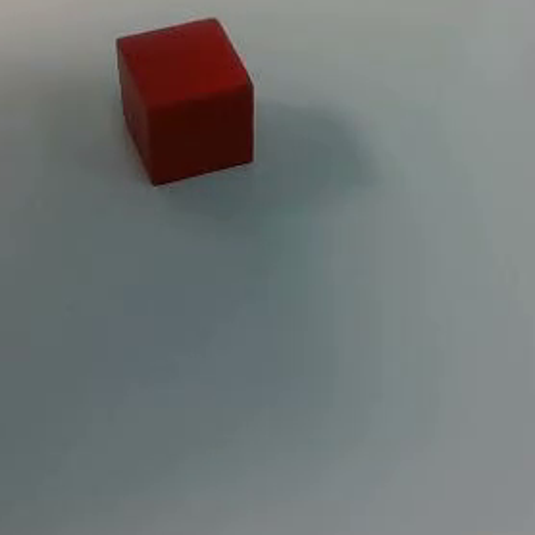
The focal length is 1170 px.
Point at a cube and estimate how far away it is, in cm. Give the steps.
Pixel: (185, 102)
Endpoints: (172, 25), (203, 174)
Size in the image = √((203 − 172)² + (174 − 25)²) = 152 px
Real size ≈ 6.9 cm
Distance from the camera = focal length × real size / size in the image = 1170 × 6.9 / 152 = 53.1 cm
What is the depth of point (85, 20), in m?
0.617
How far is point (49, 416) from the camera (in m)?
0.453
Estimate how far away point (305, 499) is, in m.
0.428
